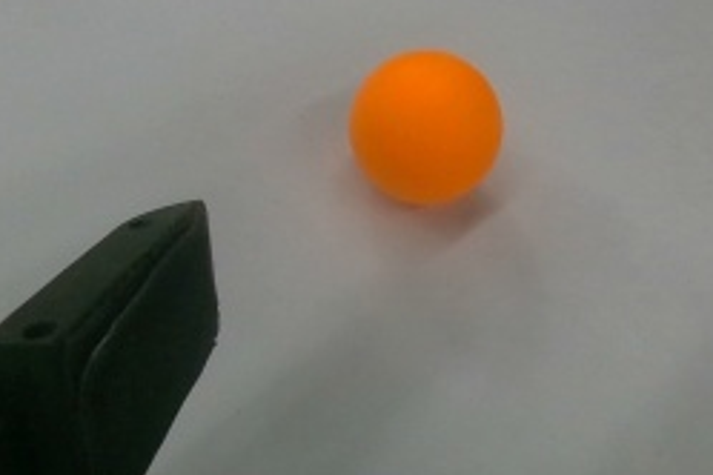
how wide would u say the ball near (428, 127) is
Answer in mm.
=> 38 mm
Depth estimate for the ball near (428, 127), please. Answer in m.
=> 0.148 m
